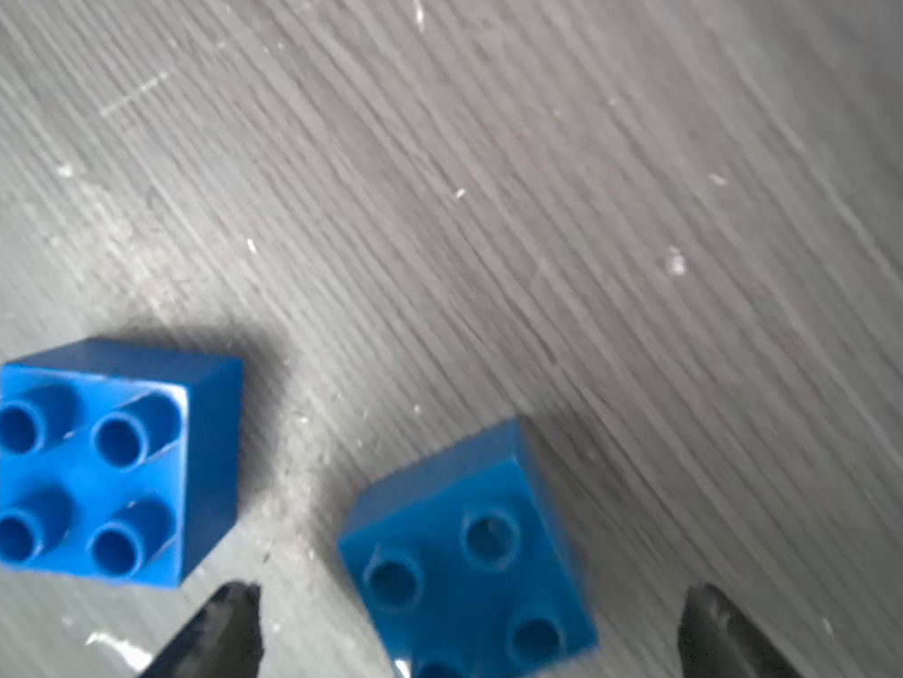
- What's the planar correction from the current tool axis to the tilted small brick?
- left 0.2 inches / up 0.4 inches
